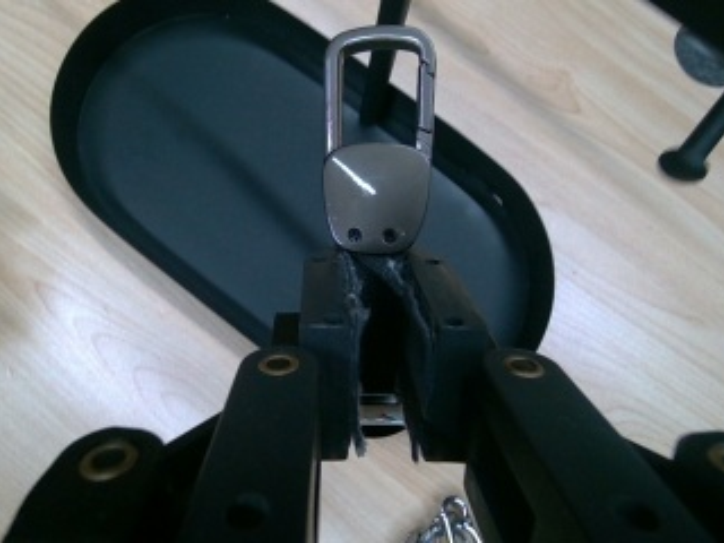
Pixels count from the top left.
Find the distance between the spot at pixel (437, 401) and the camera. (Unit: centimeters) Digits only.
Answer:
8.0
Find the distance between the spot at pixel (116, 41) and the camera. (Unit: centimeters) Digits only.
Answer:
28.1
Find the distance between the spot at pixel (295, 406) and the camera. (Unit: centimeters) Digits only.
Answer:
6.4
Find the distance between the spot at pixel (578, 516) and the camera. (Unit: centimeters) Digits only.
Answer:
4.8
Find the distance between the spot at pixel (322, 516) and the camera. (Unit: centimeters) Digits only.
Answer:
26.1
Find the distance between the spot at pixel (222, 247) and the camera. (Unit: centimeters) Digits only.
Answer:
27.7
